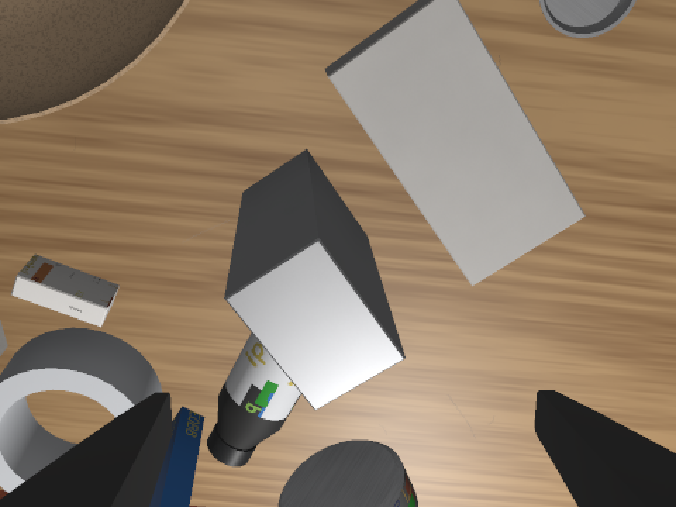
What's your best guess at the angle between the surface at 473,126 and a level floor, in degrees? 0°
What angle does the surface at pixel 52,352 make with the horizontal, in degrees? 90°
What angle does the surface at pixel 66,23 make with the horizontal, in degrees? 37°
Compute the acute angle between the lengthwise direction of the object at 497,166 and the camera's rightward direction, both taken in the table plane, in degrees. 56°
